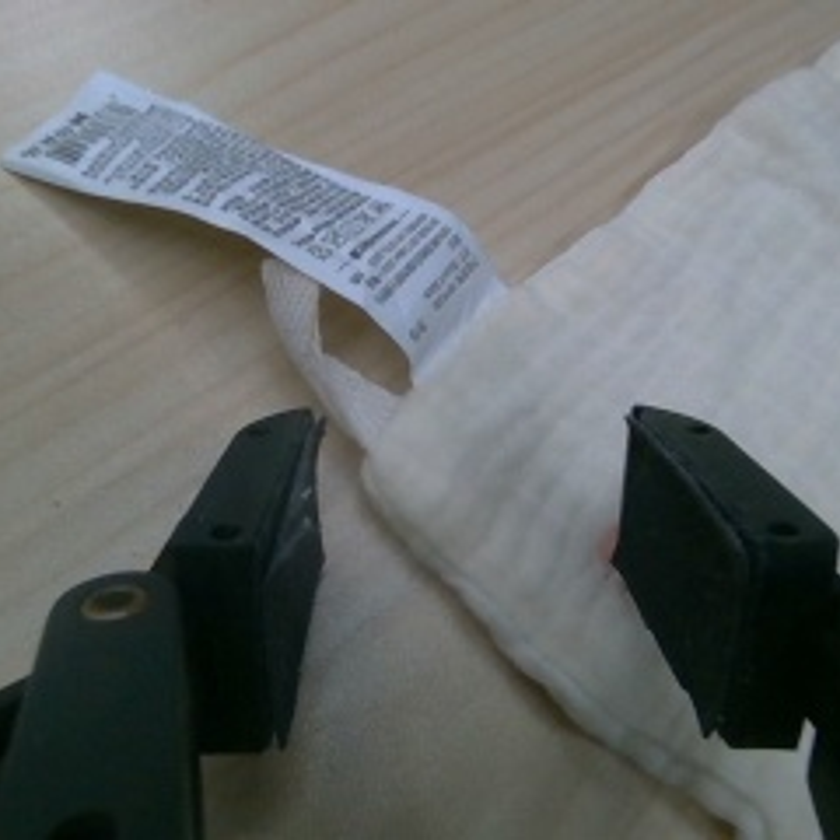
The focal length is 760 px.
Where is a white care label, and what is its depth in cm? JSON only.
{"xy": [134, 148], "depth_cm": 14.2}
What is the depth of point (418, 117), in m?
0.158
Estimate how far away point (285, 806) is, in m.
0.098
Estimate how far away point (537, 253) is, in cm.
14.5
